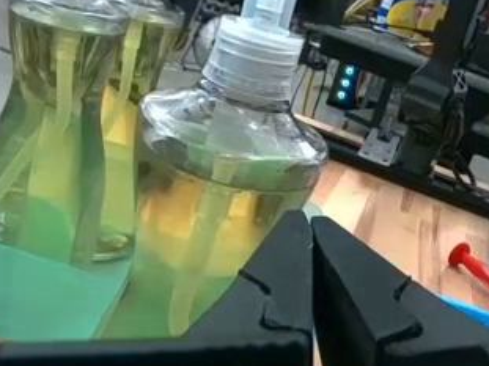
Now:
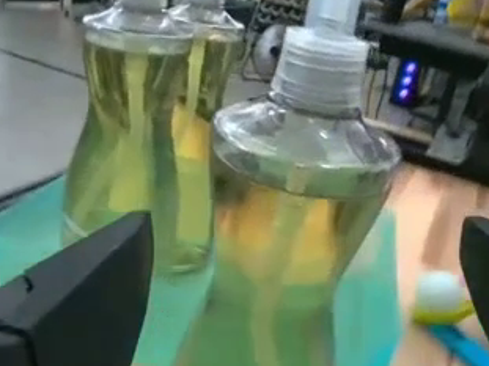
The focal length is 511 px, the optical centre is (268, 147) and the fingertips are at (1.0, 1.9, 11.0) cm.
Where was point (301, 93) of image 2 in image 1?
[232, 83]
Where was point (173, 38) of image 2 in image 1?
[109, 18]
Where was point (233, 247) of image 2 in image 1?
[153, 236]
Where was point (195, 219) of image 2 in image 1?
[121, 206]
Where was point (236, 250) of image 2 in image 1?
[156, 239]
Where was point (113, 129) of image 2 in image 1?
[38, 108]
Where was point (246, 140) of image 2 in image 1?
[173, 127]
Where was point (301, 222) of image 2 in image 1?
[224, 213]
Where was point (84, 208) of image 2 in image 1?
[0, 188]
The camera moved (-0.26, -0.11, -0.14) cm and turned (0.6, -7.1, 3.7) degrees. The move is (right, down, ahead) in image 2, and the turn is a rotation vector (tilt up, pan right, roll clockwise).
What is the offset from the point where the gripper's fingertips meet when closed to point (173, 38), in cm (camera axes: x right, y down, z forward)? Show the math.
Same point in image 1: (109, 18)
Lens distortion: small
Corrected for the turn = (109, 18) rotated by (-0.6, 7.1, -3.7) degrees = (169, 36)
Parallax in x = 169 - 173 = -4 px, too small to triangulate
Estimated depth ≈ 28.0 cm
Right of the camera = (x - centre x) * depth / focal length = (173 - 268) * 28.0 / 511 = -5.2 cm
Down from the camera = (y - centre y) * depth / focal length = (38 - 147) * 28.0 / 511 = -6.0 cm
Offset = (right, down, depth) - fingertips = (-5.2, -6.0, 28.0) - (1.0, 1.9, 11.0) = (-6.2, -7.9, 17.0) cm
Would the fingertips close on that exact spot? no
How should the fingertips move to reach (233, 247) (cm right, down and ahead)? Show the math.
Same point in image 1: (153, 236)
Lens distortion: small
Corrected for the turn = (153, 236) rotated by (-0.6, 7.1, -3.7) degrees = (224, 245)
Parallax in x = 224 - 233 = -9 px, too small to triangulate
Estimated depth ≈ 16.3 cm
Right of the camera = (x - centre x) * depth / focal length = (233 - 268) * 16.3 / 511 = -1.1 cm
Down from the camera = (y - centre y) * depth / focal length = (247 - 147) * 16.3 / 511 = 3.2 cm
Offset = (right, down, depth) - fingertips = (-1.1, 3.2, 16.3) - (1.0, 1.9, 11.0) = (-2.1, 1.3, 5.3) cm
Would the fingertips close on that exact spot? no
